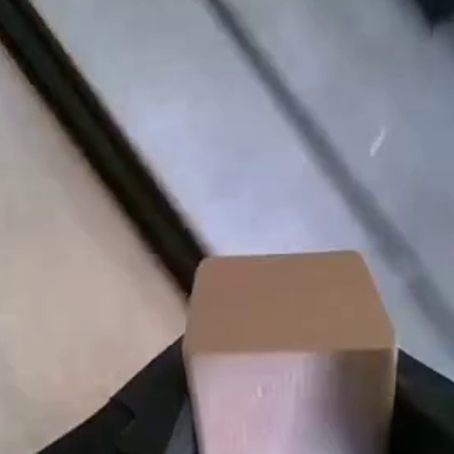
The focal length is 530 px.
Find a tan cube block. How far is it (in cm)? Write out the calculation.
Position in the image: (292, 347)
Edge pixels: (187, 378), (394, 378)
Size in pixels = 394 - 187 = 207 px
Actual size ≈ 3.0 cm
Distance from the camera = focal length × actual size / size in pixels = 530 × 3.0 / 207 = 7.7 cm
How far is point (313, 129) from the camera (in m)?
1.744
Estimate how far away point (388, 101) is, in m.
2.036
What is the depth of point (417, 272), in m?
1.824
